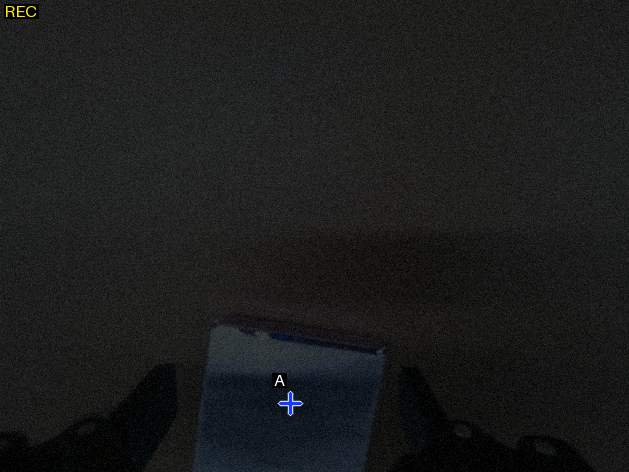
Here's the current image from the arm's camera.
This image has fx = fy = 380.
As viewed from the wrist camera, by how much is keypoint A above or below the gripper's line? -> 0.010 m down
